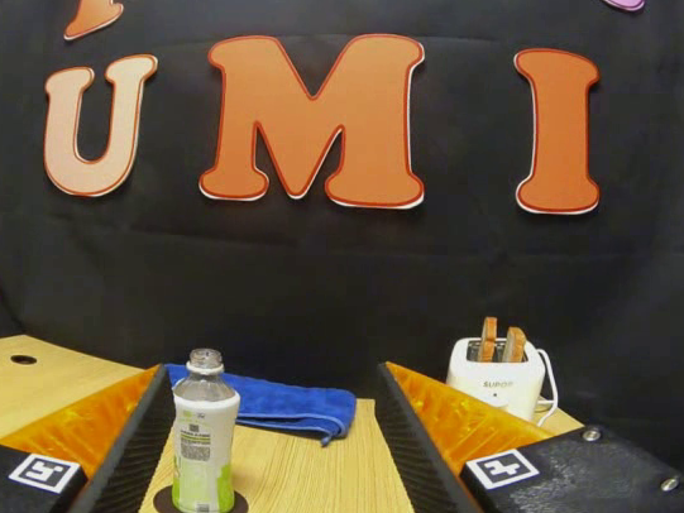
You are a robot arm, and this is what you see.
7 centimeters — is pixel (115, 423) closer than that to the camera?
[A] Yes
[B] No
B
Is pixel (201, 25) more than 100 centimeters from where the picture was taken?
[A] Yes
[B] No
B
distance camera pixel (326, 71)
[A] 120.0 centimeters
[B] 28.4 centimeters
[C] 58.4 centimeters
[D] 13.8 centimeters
C
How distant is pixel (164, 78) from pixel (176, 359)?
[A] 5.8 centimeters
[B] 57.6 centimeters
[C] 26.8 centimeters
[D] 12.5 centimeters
B
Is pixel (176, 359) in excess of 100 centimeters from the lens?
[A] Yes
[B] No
B
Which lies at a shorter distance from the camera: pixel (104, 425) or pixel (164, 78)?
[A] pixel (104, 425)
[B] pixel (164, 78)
A
